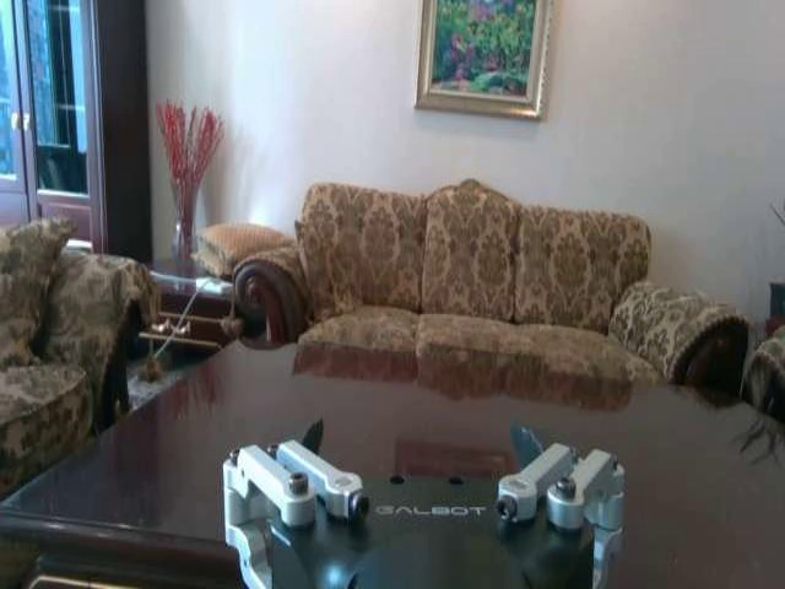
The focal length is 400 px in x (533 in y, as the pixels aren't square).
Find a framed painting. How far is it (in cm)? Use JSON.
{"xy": [483, 48], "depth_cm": 250.0}
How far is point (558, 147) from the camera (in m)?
2.554
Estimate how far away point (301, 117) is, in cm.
264.3
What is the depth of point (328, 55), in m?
2.584
